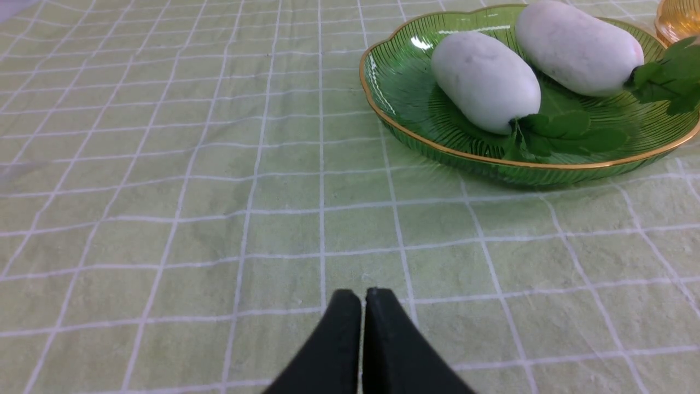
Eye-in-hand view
[request] Distance from point <598, 265> to point <436, 135>? (Unit: metres) Tell me briefly.
[reply] Around 0.153 metres.
[request] delta depth point <138, 38> vs point <11, 255>? (Unit: metres) Answer in a sentence.
[reply] Depth difference is 0.235 metres.
[request] Tell me if point <24, 262> is nearer to the camera than 0.5 metres.
[reply] Yes
